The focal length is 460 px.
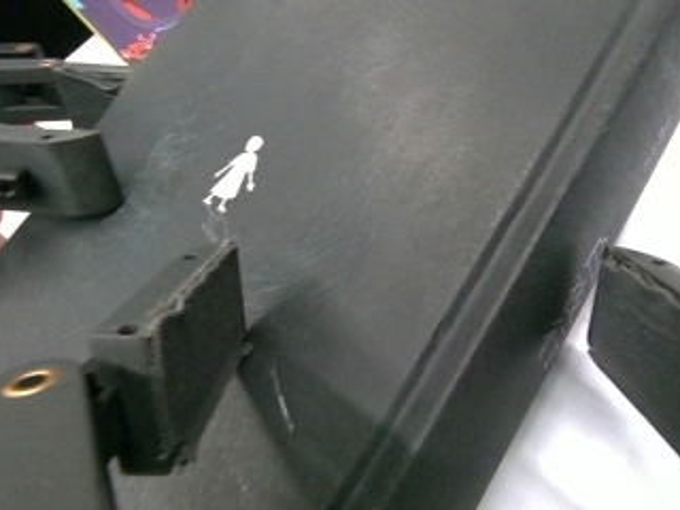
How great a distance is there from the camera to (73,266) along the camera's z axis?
0.426ft

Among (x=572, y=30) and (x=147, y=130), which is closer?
(x=572, y=30)

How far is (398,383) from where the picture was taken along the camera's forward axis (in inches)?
2.93

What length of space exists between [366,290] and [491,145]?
0.035m

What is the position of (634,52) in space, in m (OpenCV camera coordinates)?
(0.060, -0.042, 0.089)

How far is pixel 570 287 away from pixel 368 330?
0.042m

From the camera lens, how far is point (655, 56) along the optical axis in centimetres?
9.2

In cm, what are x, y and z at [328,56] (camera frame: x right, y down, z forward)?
(-0.3, -4.8, 11.3)

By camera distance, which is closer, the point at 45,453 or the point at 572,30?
the point at 45,453

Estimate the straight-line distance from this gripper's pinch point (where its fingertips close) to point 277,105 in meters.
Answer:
0.055

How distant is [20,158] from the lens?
0.423 feet

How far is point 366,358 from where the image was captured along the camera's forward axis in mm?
78

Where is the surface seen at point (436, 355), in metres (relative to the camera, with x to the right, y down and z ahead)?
(0.016, 0.016, 0.074)

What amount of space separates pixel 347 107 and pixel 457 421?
2.69 inches

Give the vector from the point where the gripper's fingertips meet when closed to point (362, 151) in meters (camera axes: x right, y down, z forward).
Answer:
(-0.014, -0.028, -0.016)

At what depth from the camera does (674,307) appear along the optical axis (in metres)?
0.065

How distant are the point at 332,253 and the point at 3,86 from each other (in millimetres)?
155

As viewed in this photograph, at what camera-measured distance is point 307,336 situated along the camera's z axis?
3.36 inches

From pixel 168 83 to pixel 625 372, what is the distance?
145 millimetres

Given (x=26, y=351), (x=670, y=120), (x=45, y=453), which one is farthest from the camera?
(x=26, y=351)

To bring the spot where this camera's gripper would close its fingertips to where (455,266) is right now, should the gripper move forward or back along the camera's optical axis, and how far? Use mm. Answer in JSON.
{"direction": "back", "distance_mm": 34}

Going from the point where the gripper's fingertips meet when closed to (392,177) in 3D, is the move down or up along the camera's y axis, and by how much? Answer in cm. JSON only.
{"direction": "up", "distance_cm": 2.2}

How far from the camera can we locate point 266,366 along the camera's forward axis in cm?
8.7

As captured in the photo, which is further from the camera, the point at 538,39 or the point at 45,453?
the point at 538,39

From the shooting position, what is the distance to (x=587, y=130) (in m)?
0.084

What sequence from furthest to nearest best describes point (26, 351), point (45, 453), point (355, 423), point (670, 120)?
point (26, 351)
point (670, 120)
point (355, 423)
point (45, 453)

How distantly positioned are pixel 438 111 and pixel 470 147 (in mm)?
12
